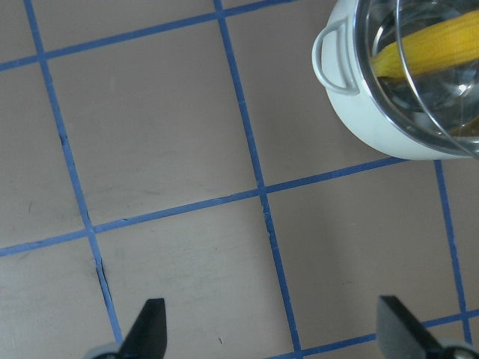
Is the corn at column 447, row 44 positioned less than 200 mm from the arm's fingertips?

no

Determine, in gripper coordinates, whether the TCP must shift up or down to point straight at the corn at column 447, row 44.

up

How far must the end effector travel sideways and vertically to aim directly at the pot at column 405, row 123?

right by 144 mm and up by 94 mm

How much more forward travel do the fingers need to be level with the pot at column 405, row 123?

180 mm

